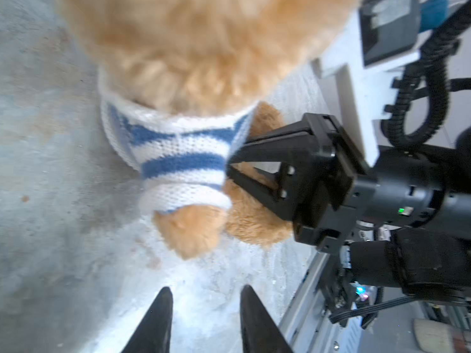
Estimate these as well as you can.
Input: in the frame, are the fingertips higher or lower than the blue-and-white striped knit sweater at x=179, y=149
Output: lower
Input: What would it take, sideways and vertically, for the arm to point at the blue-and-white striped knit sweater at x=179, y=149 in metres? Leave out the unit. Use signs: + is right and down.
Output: [-0.011, -0.055]
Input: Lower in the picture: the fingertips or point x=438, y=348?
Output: point x=438, y=348
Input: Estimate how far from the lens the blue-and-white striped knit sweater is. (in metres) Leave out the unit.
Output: 0.095
